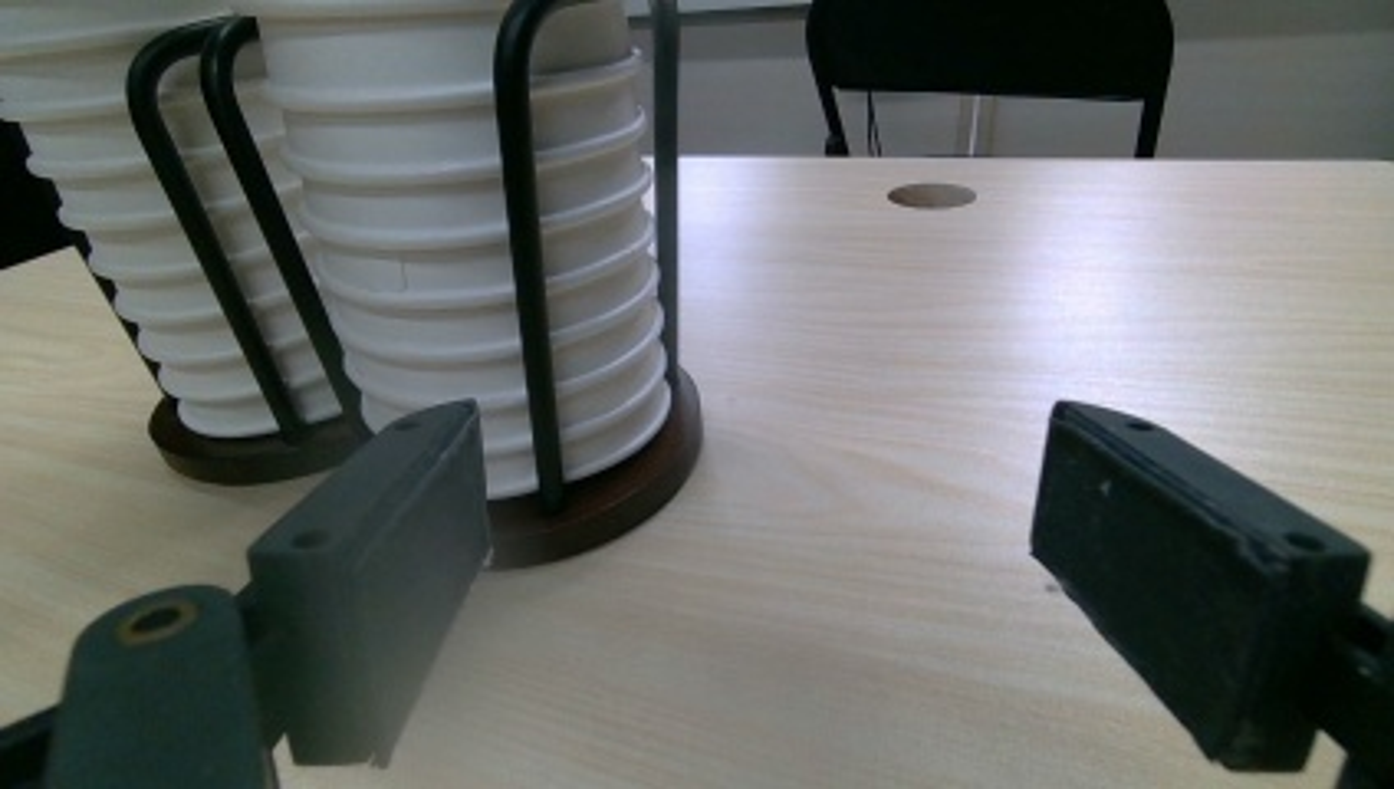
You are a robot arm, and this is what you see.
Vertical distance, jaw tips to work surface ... 2.7 in
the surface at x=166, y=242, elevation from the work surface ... 3.1 in
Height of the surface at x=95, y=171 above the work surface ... 3.9 in
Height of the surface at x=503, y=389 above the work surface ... 1.9 in
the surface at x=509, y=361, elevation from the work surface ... 2.2 in
